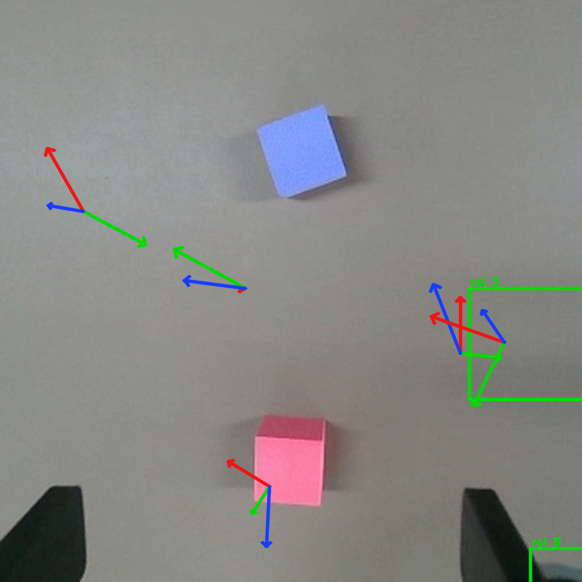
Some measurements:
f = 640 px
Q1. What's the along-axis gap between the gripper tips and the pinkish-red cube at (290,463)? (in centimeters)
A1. 40.1 cm

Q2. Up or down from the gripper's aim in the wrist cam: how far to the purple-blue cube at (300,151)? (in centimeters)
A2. 14.0 cm up

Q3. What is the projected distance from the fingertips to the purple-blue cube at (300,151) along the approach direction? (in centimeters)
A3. 39.0 cm

